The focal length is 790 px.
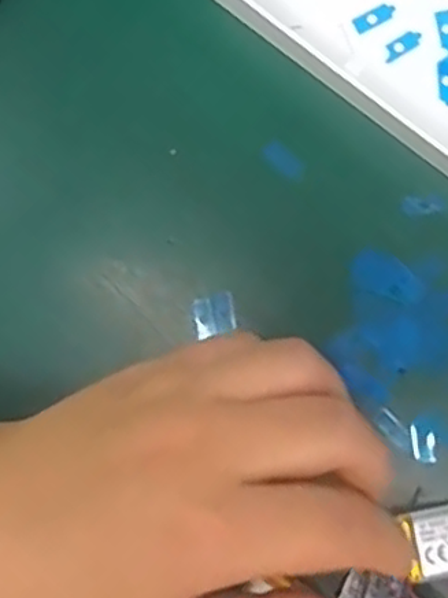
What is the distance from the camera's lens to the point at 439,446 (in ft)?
0.920

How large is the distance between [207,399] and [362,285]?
84mm

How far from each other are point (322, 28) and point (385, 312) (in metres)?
0.108

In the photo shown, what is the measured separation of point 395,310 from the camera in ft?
0.930

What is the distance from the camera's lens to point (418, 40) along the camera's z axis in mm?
286

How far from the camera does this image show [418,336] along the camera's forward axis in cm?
28.3

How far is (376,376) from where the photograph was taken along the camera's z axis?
0.932 ft

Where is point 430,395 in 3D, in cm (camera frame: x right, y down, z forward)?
(7.3, 3.4, 28.2)

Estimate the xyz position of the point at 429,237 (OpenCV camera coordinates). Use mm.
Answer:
(74, -22, 281)

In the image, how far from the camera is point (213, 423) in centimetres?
22.2

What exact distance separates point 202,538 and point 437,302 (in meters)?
0.124

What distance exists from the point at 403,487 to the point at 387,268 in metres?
0.076

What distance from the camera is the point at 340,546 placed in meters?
0.214

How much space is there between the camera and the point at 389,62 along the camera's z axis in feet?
0.940

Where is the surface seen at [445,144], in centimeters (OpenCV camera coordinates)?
(8.1, -5.6, 28.2)

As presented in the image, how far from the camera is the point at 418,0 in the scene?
0.940ft

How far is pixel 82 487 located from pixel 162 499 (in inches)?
0.88
